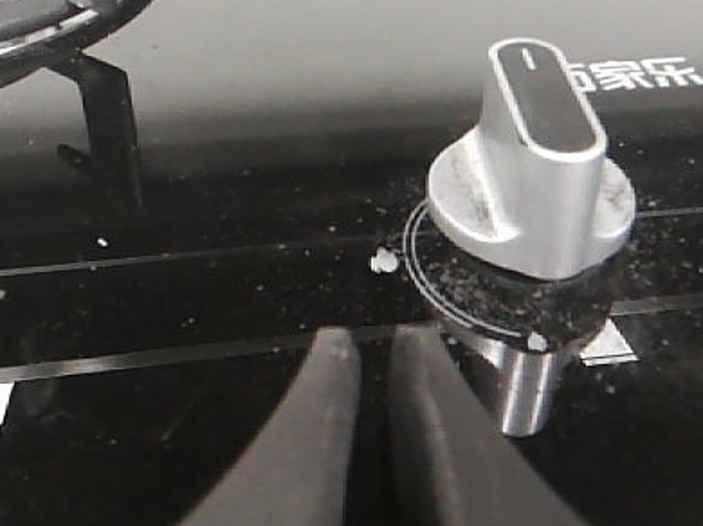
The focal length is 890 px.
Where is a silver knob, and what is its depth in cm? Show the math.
Position in the image: (527, 193)
Edge pixels: (498, 263), (582, 94)
Apparent size = sqrt((582 - 498)^2 + (263 - 94)^2) = 189 px
True size ≈ 3.6 cm
Depth = focal length * true size / apparent size = 890 * 3.6 / 189 = 17.0 cm
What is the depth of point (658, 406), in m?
0.162
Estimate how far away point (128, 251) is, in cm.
19.8
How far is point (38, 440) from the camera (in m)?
0.154
